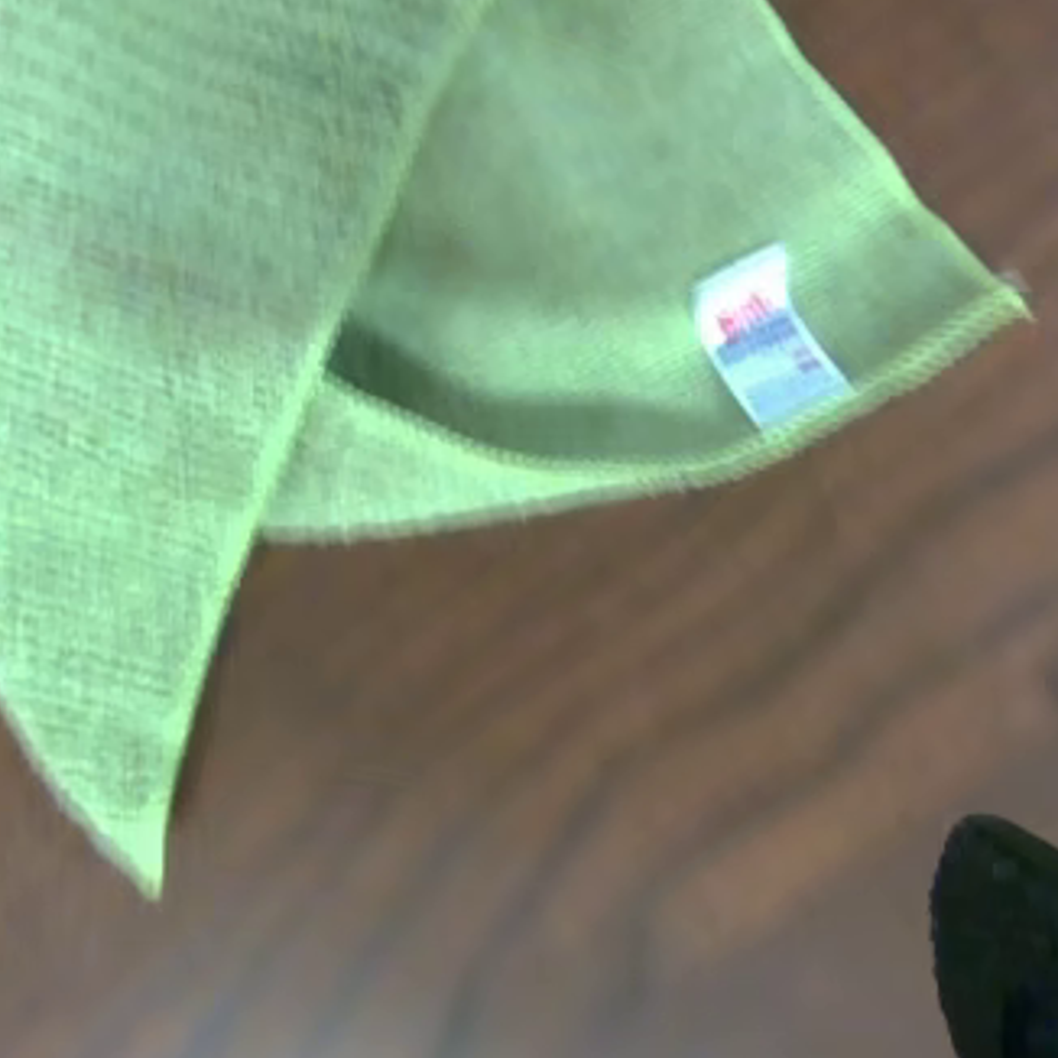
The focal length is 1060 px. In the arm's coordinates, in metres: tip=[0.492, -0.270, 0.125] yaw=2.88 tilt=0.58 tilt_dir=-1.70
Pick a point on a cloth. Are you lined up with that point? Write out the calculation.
Cloth: pixel (374, 160)
Where the gripper would land: (468, 758)
Error right in the image ≈ -0.018 m
Error up in the image ≈ 0.120 m
Image right, in the arm's axes = (cos(yaw), sin(yaw)) = (cos(2.88), sin(2.88)) = (-0.966, 0.259)
Image up, in the arm's axes = (-sin(yaw), cos(yaw)) = (-0.259, -0.966)
Move = error right × image right + error up × image up = -0.018 × (-0.966, 0.259) + 0.120 × (-0.259, -0.966) = (-0.014, -0.121) m
Goal = tip + move = (0.492, -0.270) + (-0.014, -0.121) = (0.478, -0.391) m
Distance to move = √((-0.014)² + (-0.121)²) = 0.122 m
Lined up (within 0.02 m)? 0.122 ≥ 0.02, so no
